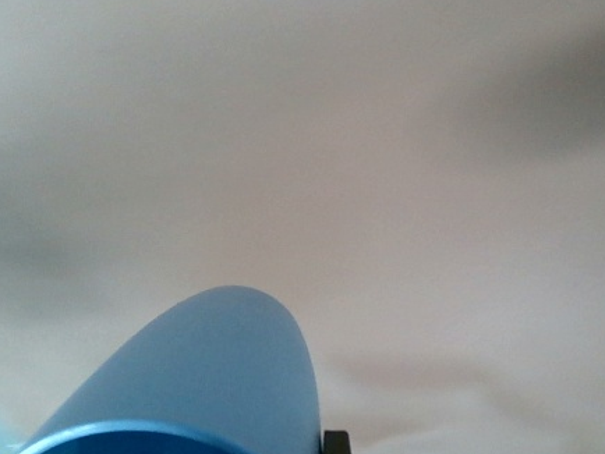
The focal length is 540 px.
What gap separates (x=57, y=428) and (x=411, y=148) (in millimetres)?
346

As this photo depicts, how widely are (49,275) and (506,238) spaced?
0.607m

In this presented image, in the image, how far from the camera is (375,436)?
29.79 inches

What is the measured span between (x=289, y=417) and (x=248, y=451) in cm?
2.3

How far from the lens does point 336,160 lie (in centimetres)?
45.4

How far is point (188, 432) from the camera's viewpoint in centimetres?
11.4

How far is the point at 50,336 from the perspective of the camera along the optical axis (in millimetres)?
901

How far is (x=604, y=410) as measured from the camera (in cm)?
54.4

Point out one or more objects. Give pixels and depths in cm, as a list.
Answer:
- cup (194, 408): 12.0 cm

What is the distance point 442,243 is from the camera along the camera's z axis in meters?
0.471

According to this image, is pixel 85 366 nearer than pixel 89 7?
No

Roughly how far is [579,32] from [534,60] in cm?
3.0

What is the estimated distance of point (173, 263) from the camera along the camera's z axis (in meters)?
0.640

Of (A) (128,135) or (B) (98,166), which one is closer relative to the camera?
(A) (128,135)

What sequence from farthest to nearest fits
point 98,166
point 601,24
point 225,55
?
point 98,166 > point 225,55 > point 601,24

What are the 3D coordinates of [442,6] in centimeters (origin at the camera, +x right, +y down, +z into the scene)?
(8.9, -13.9, 34.2)

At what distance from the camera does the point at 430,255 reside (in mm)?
485

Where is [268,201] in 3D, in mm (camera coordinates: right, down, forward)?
(-31, -23, 515)
